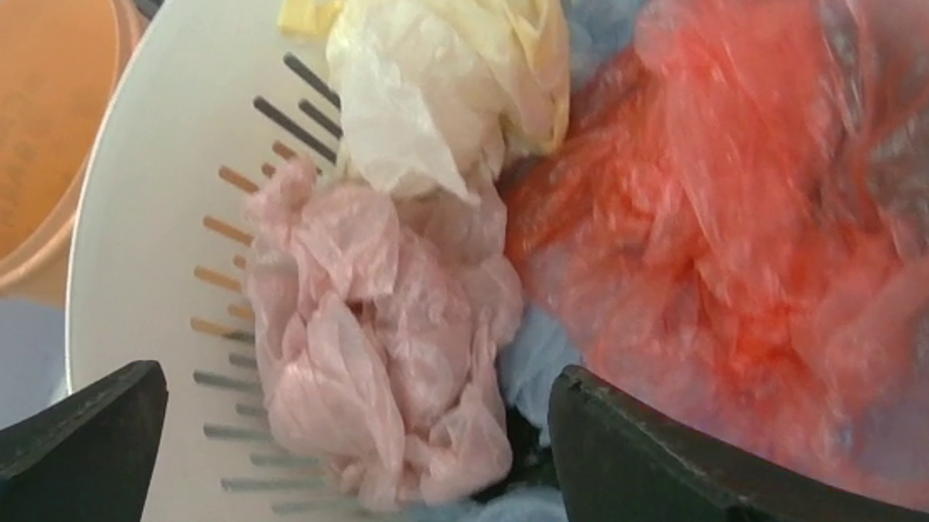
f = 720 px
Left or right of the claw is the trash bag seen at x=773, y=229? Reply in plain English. My answer: right.
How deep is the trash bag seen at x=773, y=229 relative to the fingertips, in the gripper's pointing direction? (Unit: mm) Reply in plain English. 84 mm or so.
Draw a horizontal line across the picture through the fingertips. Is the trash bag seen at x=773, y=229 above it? Yes.
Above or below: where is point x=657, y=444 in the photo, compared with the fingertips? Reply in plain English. In the photo, point x=657, y=444 is below the fingertips.
